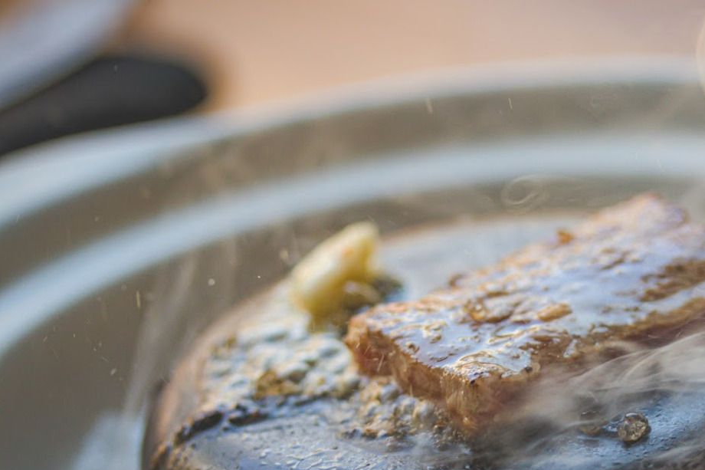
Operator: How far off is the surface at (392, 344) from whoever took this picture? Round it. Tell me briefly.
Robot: Along the camera's viewing axis, the surface at (392, 344) is 19 cm out.
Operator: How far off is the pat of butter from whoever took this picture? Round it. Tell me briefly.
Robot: Along the camera's viewing axis, the pat of butter is 22 cm out.
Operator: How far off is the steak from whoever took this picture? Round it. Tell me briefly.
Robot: Along the camera's viewing axis, the steak is 19 cm out.
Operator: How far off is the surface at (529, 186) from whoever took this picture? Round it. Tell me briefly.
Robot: Along the camera's viewing axis, the surface at (529, 186) is 29 cm out.
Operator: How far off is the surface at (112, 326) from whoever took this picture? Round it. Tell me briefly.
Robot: Along the camera's viewing axis, the surface at (112, 326) is 25 cm out.
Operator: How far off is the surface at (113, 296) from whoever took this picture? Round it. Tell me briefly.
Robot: Along the camera's viewing axis, the surface at (113, 296) is 25 cm out.
